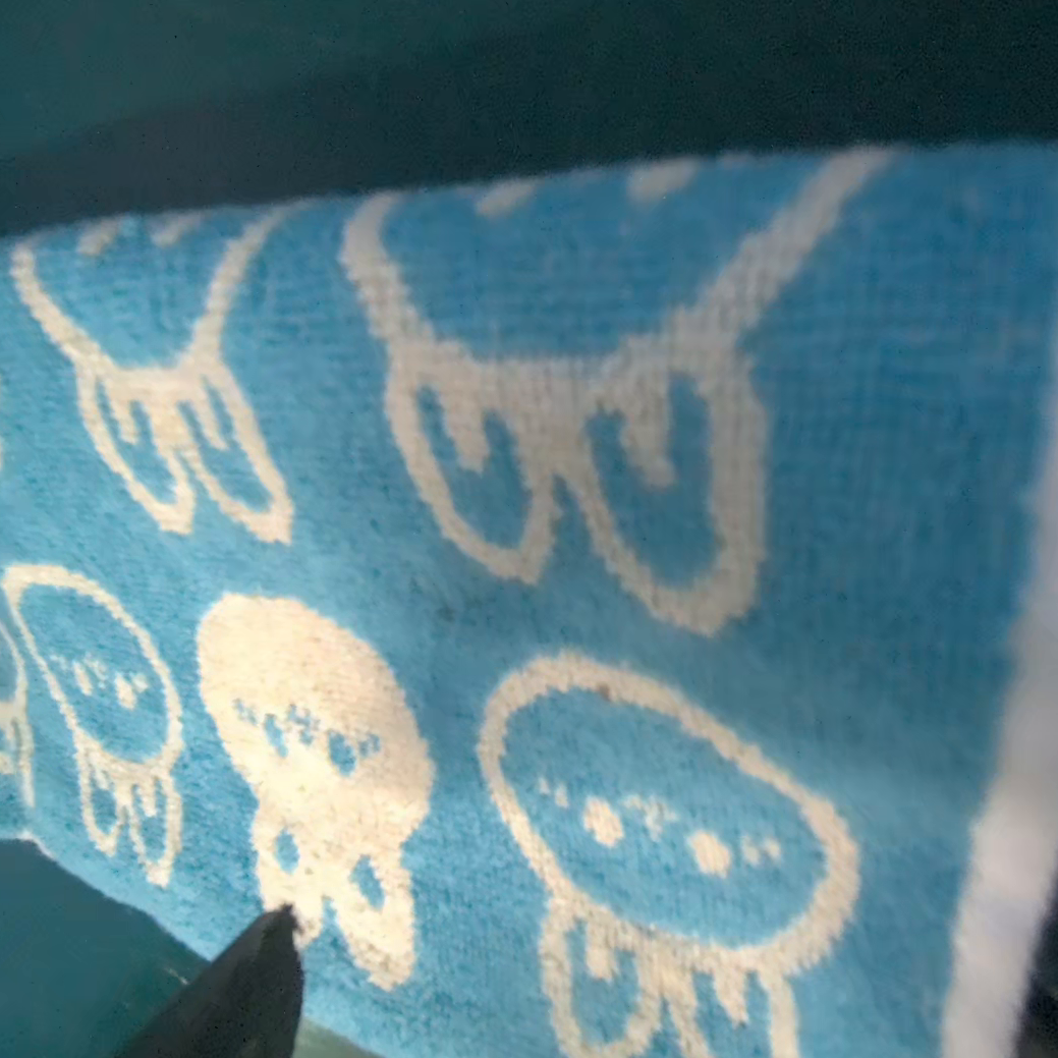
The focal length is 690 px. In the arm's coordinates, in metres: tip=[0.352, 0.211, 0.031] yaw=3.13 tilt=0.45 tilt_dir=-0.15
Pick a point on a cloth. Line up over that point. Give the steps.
Cloth: pixel (535, 557)
Spot straight below the gripper: (595, 926)
Error right in the image ≈ -0.010 m
Error up in the image ≈ 0.052 m
Image right, in the arm's axes = (cos(yaw), sin(yaw)) = (cos(3.13), sin(3.13)) = (-1.000, 0.012)
Image up, in the arm's axes = (-sin(yaw), cos(yaw)) = (-0.012, -1.000)
Move = error right × image right + error up × image up = -0.010 × (-1.000, 0.012) + 0.052 × (-0.012, -1.000) = (0.009, -0.052) m
Goal = tip + move = (0.352, 0.211) + (0.009, -0.052) = (0.361, 0.159) m
Length of the move = √(0.009² + (-0.052)²) = 0.053 m
Lined up before the move (within 0.02 m)? 0.053 ≥ 0.02, so no
